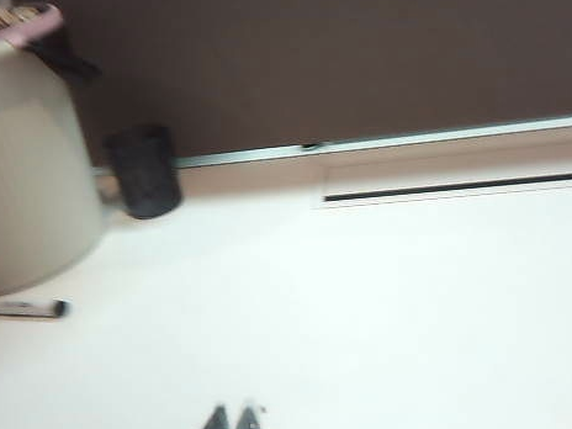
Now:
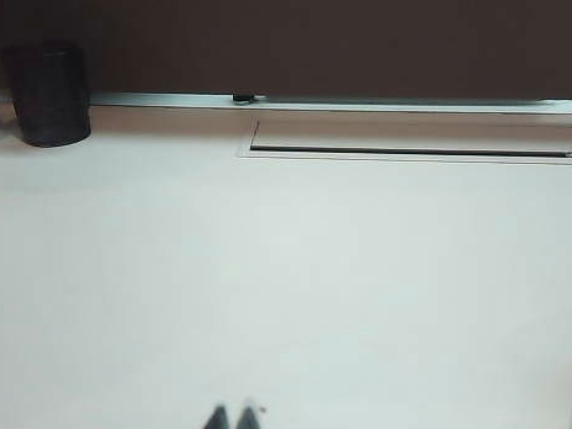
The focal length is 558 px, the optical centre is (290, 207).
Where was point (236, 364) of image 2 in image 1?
[338, 424]
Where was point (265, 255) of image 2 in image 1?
[350, 314]
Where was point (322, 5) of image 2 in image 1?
[373, 57]
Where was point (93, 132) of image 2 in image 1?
[185, 198]
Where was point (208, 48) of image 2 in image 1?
[275, 108]
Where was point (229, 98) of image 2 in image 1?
[299, 147]
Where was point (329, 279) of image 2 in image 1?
[409, 334]
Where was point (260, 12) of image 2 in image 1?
[318, 71]
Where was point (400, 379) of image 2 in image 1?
out of view
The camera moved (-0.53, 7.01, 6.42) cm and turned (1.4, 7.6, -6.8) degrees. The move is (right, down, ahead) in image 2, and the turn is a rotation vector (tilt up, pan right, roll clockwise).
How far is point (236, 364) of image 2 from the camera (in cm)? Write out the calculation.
Match in image 1: (338, 424)
Lens distortion: small
Corrected for the turn = (338, 424) rotated by (-1.4, -7.6, 6.8) degrees = (237, 440)
Shift in y = 440 - 364 = 76 px
Pixels from centre = 440 - 207 = 233 px
Depth = (focal length * move down - pixels from centre * move ahead) / shift = (558 * 7.01 - 233 * 6.42) / 76 = (3911.58 - 1495.86) / 76 = 2415.72 / 76 = 31.8 cm
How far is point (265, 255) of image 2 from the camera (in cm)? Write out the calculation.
Match in image 1: (350, 314)
Lens distortion: small
Corrected for the turn = (350, 314) rotated by (-1.4, -7.6, 6.8) degrees = (262, 330)
Shift in y = 330 - 255 = 75 px
Pixels from centre = 330 - 207 = 123 px
Depth = (focal length * move down - pixels from centre * move ahead) / shift = (558 * 7.01 - 123 * 6.42) / 75 = (3911.58 - 789.66) / 75 = 3121.92 / 75 = 41.6 cm
